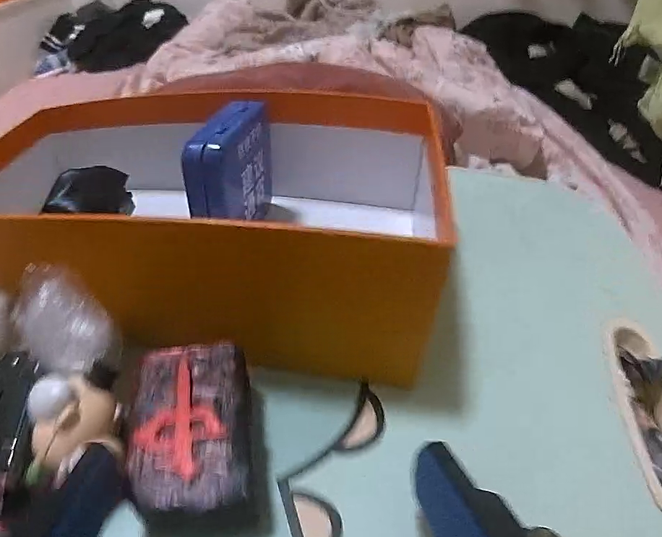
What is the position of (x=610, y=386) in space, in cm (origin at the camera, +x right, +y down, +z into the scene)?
(13.3, 4.8, 17.7)

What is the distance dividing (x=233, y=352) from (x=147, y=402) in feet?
0.108

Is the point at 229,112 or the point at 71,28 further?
the point at 71,28

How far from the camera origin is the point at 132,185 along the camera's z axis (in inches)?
10.49

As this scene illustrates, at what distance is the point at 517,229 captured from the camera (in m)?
0.262

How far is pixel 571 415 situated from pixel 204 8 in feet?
4.736

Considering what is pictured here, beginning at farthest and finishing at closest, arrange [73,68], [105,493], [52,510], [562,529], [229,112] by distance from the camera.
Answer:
[73,68] → [229,112] → [562,529] → [105,493] → [52,510]

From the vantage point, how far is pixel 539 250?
249 millimetres

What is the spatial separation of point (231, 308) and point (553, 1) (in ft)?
4.049

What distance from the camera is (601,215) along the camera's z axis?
295mm

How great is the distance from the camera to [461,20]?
106.8 cm

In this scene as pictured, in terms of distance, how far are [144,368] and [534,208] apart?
261 millimetres

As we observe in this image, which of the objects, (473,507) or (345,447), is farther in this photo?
(345,447)

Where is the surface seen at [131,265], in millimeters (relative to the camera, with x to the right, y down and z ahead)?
(-68, -2, 145)

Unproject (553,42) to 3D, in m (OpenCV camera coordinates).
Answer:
(0.602, -0.613, 0.989)

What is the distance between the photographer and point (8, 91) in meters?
1.100

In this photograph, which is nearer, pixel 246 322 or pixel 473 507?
pixel 473 507

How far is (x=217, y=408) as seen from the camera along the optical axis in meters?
0.128

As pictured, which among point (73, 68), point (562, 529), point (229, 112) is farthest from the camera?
point (73, 68)

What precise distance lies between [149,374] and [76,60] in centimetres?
139.8

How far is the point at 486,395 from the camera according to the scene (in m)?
0.170

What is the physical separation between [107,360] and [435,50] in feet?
3.330

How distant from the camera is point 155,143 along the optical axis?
0.253m
